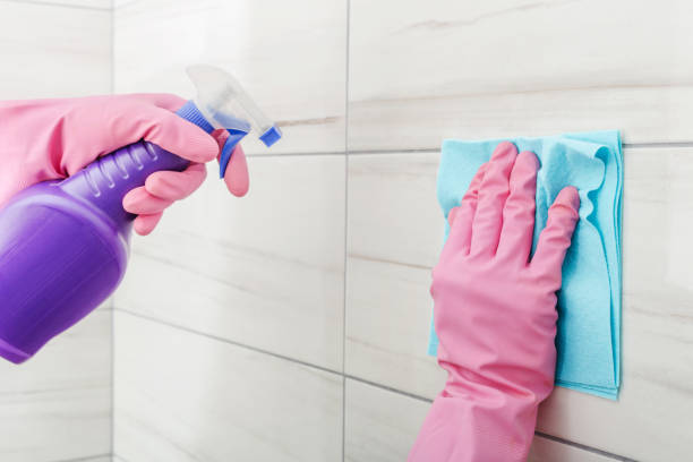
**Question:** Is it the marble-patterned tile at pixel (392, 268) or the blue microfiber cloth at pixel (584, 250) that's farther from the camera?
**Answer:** The marble-patterned tile is deeper.

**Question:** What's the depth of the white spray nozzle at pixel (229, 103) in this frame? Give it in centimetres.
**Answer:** 89.7 centimetres, roughly.

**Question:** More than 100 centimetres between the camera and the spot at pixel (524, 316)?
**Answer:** no

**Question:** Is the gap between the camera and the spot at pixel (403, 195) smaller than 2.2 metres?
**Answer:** yes

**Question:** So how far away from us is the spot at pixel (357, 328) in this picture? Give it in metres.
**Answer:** Roughly 1.048 metres from the viewpoint.

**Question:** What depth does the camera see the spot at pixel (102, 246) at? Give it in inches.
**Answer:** About 34.5 inches.

